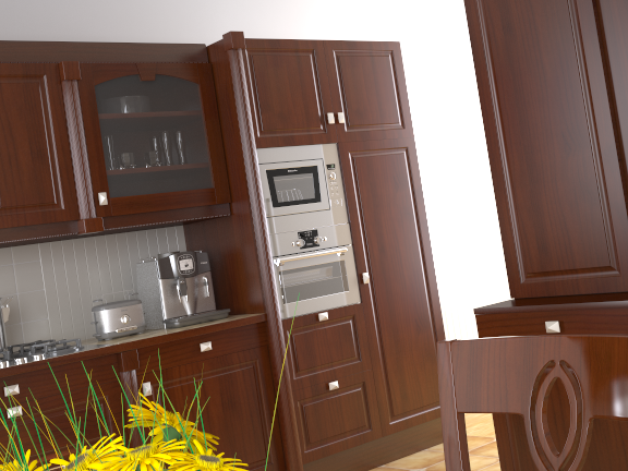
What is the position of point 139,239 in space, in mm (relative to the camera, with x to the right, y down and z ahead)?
(-805, 15, 4538)

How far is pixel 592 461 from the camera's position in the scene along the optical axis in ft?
9.04

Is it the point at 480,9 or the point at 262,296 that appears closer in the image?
the point at 480,9

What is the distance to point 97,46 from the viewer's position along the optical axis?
4.02m

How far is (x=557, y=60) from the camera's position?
2.88 m

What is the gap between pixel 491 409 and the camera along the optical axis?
1.16m

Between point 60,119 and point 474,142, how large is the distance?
2.89 m

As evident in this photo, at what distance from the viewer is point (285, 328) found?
4.28 m

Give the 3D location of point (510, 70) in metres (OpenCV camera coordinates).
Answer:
(0.63, -0.53, 3.03)

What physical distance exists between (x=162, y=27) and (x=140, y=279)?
1267 mm

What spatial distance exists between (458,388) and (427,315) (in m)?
3.62

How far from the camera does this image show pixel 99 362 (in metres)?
3.76

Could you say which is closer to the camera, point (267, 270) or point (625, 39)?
point (625, 39)

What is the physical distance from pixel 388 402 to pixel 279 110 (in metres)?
1.47

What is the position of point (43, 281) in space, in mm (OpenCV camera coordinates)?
(-1158, 195, 4259)

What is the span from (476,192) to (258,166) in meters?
2.07

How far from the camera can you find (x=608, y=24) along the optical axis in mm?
2743

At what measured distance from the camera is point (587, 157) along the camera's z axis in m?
2.84

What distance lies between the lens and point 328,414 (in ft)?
14.4

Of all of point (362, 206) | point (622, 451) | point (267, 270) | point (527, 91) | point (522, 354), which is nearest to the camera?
point (522, 354)

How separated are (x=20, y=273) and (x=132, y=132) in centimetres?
77

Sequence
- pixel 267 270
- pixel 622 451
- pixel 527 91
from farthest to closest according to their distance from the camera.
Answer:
pixel 267 270 → pixel 527 91 → pixel 622 451

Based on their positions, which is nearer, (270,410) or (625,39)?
(625,39)
